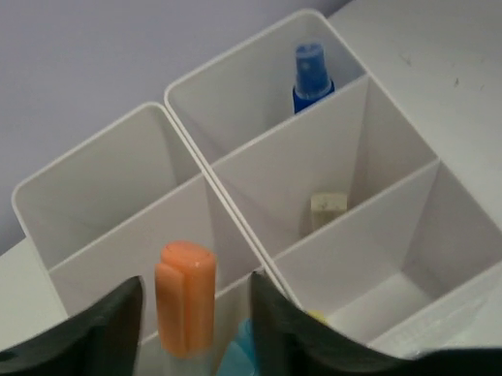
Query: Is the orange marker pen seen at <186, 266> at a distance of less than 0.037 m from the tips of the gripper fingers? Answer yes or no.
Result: Yes.
